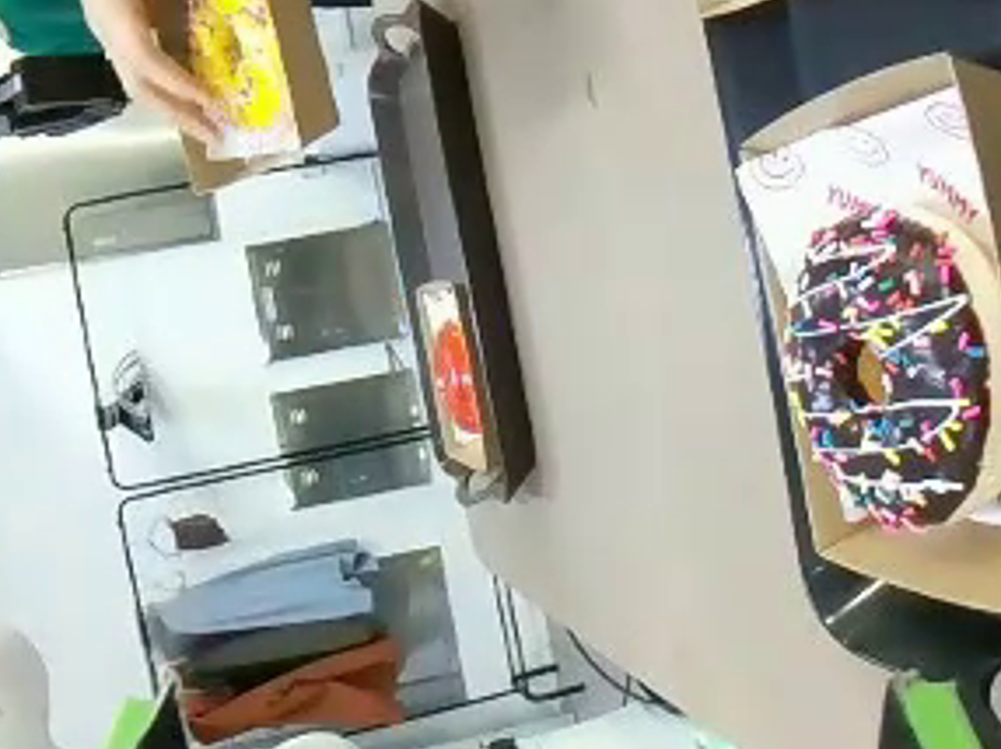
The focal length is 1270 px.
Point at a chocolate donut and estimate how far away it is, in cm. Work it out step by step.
Position in the image: (890, 372)
Endpoints: (845, 223), (935, 524)
Apparent size = sqrt((935 - 845)^2 + (524 - 223)^2) = 314 px
Physical size ≈ 9.0 cm
Depth = focal length * physical size / apparent size = 1270 * 9.0 / 314 = 36.4 cm
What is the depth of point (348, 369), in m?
4.657
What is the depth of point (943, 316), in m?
0.321
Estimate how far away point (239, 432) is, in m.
4.555
